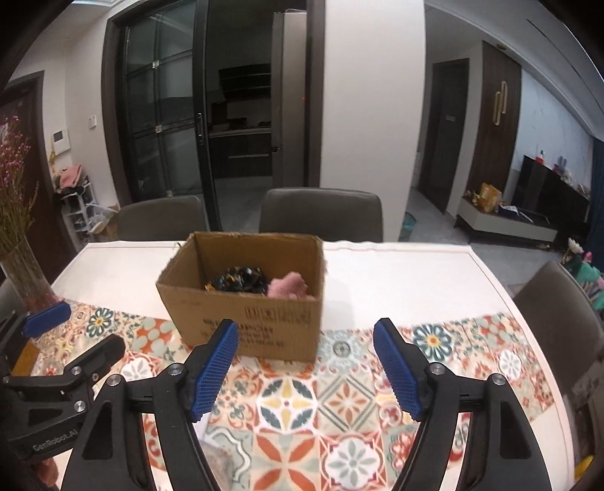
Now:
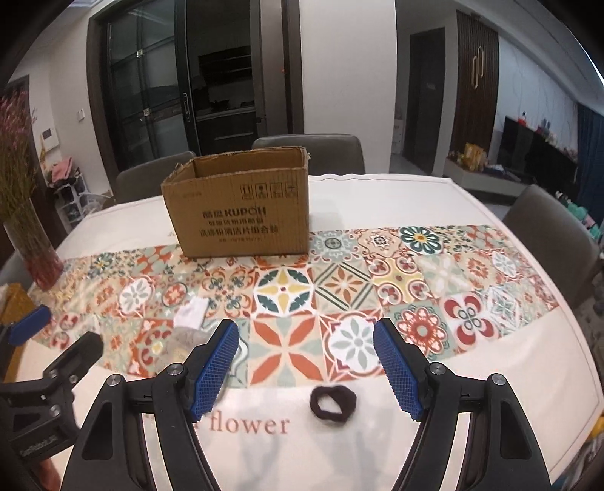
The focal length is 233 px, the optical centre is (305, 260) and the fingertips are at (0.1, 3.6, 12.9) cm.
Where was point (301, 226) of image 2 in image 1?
[309, 343]
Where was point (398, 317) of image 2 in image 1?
[394, 439]
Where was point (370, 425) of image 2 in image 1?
out of view
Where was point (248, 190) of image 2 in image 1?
[253, 312]
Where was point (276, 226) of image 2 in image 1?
[283, 343]
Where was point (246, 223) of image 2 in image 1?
[250, 336]
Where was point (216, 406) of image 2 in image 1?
out of view
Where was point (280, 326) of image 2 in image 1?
[281, 443]
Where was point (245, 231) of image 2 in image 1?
[249, 341]
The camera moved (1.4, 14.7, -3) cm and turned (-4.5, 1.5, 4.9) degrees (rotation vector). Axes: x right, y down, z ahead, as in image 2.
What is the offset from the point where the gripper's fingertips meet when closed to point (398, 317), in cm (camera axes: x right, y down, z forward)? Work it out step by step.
Same point in image 1: (394, 439)
Lens distortion: too large to triangulate
Depth by eye ≈ 29.7 cm
Right of the camera ≈ 12.8 cm
Down from the camera ≈ 7.8 cm
Offset = (right, down, depth) - fingertips = (12.8, 7.8, 29.7) - (0.1, 3.6, 12.9) = (12.7, 4.2, 16.8) cm
Would the fingertips close on that exact spot? no
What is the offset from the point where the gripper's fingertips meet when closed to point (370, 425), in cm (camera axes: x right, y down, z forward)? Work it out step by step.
Same point in image 1: out of view, so can't triangulate
Depth by eye ≈ 19.4 cm
Right of the camera ≈ 6.9 cm
Down from the camera ≈ 17.4 cm
Offset = (right, down, depth) - fingertips = (6.9, 17.4, 19.4) - (0.1, 3.6, 12.9) = (6.8, 13.8, 6.5) cm
Would the fingertips close on that exact spot? no
